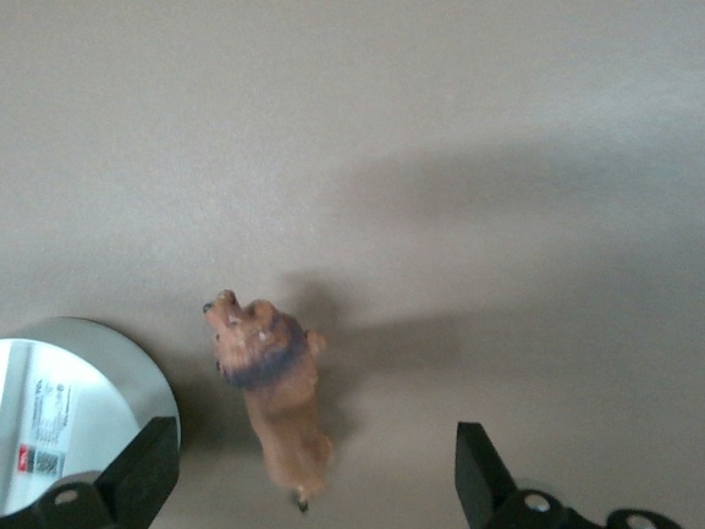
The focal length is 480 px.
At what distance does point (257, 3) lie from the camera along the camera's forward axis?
0.716 ft

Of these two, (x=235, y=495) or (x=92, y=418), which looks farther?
(x=235, y=495)

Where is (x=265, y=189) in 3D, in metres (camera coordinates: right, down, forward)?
(-0.042, -0.036, 0.230)

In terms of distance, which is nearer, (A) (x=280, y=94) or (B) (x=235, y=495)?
(A) (x=280, y=94)

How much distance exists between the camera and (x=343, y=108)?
22.3cm

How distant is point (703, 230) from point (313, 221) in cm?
18.3

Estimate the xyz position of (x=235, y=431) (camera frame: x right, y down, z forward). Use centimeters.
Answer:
(-6.2, 8.9, 24.8)

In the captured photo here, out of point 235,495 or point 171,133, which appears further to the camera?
point 235,495

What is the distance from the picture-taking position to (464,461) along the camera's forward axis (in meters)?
0.137

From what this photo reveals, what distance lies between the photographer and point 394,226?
0.229 metres

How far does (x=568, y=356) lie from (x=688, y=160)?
10.5 centimetres

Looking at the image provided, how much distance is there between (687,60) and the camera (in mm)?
212

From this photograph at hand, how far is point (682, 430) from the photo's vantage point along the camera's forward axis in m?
0.234

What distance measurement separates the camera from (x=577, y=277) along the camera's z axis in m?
0.227

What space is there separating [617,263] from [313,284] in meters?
0.146

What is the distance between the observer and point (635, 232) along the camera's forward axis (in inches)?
8.77

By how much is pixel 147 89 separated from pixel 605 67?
0.213 meters

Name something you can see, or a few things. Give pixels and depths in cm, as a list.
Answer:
- lion statue (273,401): 18.0 cm
